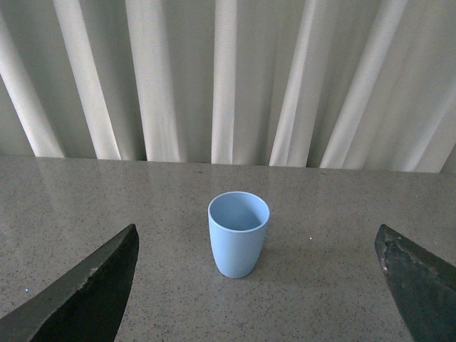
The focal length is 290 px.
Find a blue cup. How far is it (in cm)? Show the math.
Location: (238, 214)
Opposite edges: (239, 192), (239, 277)
Size in pixels = 277 - 192 = 85 px
True size ≈ 11.7 cm
Distance from the camera = focal length · true size / size in pixels = 290 · 11.7 / 85 = 39.9 cm
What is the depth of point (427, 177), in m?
0.645
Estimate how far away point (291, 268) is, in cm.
41.4
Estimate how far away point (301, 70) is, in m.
0.528
